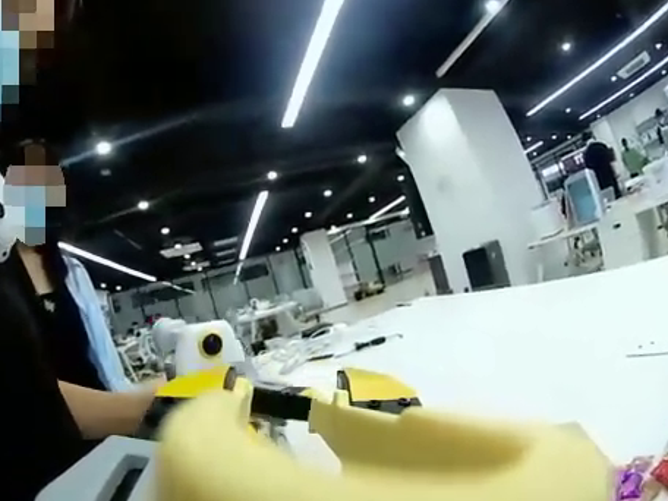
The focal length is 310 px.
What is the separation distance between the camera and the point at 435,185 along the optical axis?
3345 millimetres

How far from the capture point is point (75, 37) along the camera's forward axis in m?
1.155

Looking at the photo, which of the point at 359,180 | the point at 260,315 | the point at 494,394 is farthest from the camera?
the point at 260,315

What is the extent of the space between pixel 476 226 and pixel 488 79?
191.8 cm

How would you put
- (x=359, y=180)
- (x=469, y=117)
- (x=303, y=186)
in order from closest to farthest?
(x=469, y=117) < (x=303, y=186) < (x=359, y=180)

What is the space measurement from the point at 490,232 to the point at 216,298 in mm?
4512

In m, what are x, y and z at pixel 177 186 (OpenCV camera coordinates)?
(-1.900, -0.776, 3.395)

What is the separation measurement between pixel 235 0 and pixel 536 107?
15.799 ft

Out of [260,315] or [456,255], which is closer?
[456,255]

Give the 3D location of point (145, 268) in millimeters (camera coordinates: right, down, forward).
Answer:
(-3389, 382, 4877)

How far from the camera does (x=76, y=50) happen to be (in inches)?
49.52

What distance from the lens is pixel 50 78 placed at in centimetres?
130.2

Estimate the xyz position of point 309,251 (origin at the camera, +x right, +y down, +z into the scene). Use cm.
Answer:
(-46.0, 1.5, 589.6)

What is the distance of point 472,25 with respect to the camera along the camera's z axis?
2.201m

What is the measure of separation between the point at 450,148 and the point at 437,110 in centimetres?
44.5

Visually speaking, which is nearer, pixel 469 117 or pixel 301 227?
pixel 469 117

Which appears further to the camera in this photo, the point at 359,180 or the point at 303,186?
the point at 359,180

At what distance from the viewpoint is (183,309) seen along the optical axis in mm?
5083

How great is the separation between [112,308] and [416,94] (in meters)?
6.068

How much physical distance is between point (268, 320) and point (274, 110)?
3985 mm

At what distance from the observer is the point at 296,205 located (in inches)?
198.64

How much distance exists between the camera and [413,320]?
150.8 cm

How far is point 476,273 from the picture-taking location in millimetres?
2792
